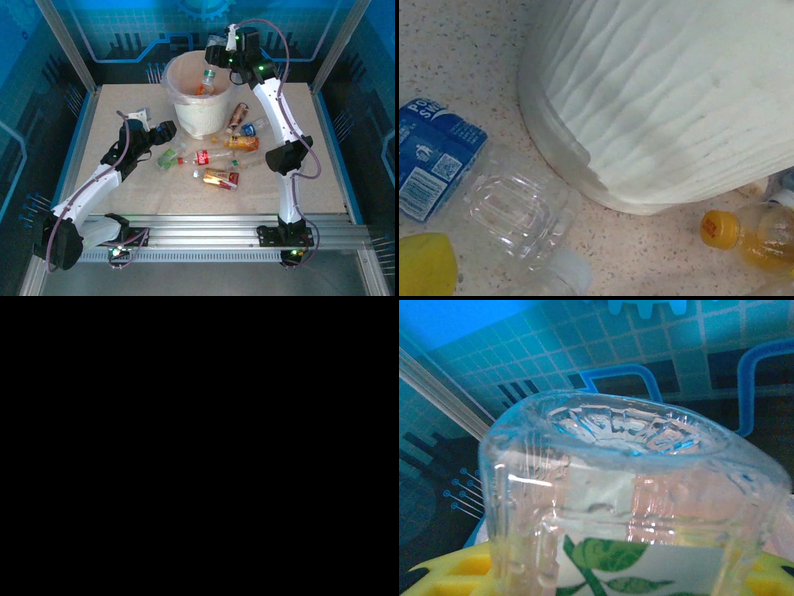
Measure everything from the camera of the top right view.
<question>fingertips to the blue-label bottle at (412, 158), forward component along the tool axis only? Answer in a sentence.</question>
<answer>It's 11.6cm.</answer>
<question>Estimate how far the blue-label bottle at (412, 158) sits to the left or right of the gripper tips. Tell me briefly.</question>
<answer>For the blue-label bottle at (412, 158): 13.3cm to the left.</answer>
